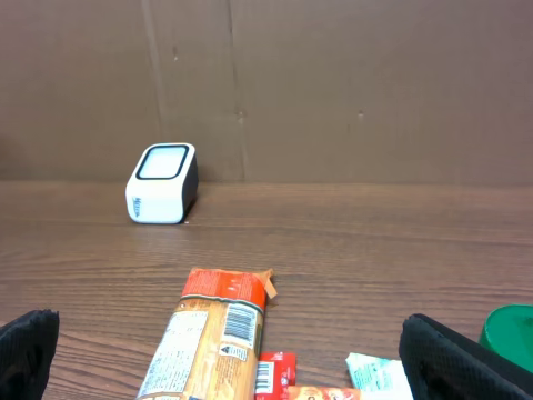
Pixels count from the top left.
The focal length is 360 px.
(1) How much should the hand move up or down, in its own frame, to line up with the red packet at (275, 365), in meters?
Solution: down: 0.173 meters
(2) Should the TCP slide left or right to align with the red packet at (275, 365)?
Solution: right
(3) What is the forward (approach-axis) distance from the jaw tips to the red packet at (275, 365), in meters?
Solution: approx. 0.138 meters
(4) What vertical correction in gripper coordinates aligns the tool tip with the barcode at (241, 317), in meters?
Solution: down: 0.154 meters
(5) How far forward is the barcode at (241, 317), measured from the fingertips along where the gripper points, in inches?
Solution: approx. 6.8 inches
